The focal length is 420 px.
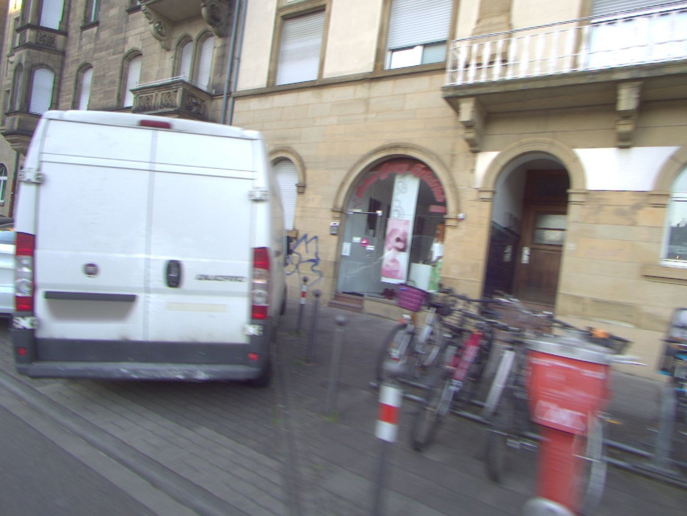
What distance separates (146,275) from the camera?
3.58m

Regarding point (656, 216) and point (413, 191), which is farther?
point (413, 191)

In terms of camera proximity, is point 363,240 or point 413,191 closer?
point 413,191

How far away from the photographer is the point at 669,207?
662 centimetres

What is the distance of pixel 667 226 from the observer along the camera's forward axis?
6634 millimetres

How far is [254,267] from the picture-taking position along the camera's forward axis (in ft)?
12.1

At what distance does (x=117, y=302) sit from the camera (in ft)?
11.7

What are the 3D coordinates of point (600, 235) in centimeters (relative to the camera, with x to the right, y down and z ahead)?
(438, -37, 705)

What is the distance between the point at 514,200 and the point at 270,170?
24.1 feet

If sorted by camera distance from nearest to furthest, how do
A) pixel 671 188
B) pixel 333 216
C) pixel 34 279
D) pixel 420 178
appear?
pixel 34 279 < pixel 671 188 < pixel 420 178 < pixel 333 216

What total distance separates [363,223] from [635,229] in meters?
6.19

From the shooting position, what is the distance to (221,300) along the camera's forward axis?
12.0 ft

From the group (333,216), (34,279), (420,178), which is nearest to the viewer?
(34,279)

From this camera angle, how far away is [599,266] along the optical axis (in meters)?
7.02

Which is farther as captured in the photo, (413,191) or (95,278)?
(413,191)

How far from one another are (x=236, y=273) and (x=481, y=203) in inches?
235

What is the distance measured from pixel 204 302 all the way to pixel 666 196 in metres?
7.07

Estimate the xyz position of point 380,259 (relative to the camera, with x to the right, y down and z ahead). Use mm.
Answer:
(1060, 41, 12172)

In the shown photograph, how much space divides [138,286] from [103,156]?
1056mm

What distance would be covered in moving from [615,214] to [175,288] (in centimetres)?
692

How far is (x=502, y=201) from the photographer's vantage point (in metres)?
8.80

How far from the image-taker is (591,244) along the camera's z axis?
7.11 meters

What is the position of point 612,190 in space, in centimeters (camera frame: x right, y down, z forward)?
(455, -109, 700)
